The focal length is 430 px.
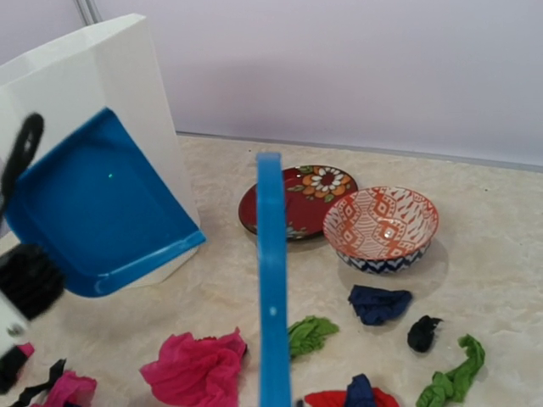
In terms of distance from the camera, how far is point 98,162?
300mm

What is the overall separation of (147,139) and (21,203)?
0.541 feet

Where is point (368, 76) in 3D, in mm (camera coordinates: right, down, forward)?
(148, -186, 610)

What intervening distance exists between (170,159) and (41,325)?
0.28m

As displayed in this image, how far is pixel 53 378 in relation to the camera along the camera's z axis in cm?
42.0

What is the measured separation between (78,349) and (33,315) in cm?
29.9

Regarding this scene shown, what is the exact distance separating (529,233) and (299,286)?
0.27 m

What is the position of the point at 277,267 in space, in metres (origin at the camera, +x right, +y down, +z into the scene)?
(0.004, 0.023, 0.153)

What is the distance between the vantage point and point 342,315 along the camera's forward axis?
1.374ft

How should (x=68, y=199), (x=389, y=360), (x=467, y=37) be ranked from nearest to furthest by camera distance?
(x=68, y=199) < (x=389, y=360) < (x=467, y=37)

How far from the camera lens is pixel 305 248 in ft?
1.68

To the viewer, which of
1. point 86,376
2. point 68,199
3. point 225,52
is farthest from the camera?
point 225,52

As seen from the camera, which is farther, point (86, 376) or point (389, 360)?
point (86, 376)

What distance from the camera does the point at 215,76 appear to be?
0.77m

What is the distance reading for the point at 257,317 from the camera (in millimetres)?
444

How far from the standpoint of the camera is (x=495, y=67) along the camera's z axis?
19.72 inches

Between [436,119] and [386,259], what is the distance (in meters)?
0.30

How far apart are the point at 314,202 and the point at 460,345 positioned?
0.29 metres

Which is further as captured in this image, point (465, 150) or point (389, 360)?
point (465, 150)

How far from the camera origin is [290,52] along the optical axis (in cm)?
65.8

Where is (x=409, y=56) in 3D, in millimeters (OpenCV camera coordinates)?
(194, -201, 558)

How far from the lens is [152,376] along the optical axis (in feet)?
1.22
